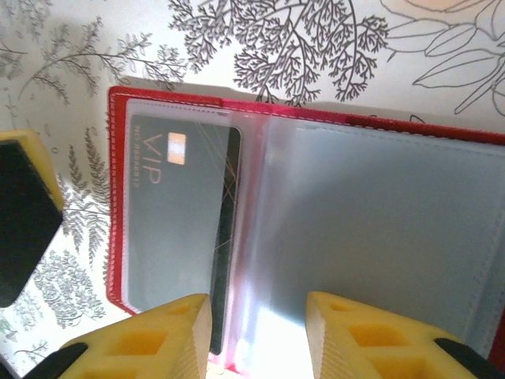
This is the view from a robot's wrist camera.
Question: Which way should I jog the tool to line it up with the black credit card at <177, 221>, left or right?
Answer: left

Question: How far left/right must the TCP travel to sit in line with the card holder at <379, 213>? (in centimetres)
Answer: right 3.3

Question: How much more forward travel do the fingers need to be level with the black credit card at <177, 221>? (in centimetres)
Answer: 3.8

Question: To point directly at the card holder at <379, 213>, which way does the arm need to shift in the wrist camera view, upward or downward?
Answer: up

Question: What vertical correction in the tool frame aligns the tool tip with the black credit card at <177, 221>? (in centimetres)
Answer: up 0.7

